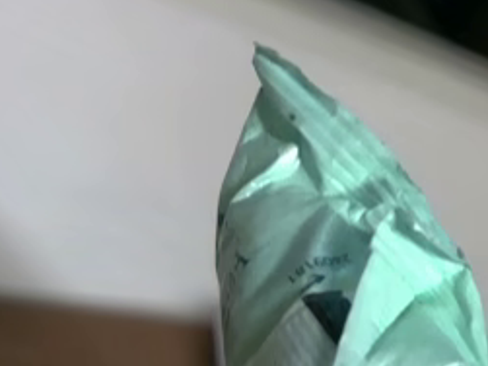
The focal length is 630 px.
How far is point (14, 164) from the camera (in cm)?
50.4
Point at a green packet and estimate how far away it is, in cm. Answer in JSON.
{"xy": [352, 316], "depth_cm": 6.5}
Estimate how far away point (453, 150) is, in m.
0.630
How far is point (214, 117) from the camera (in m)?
0.524
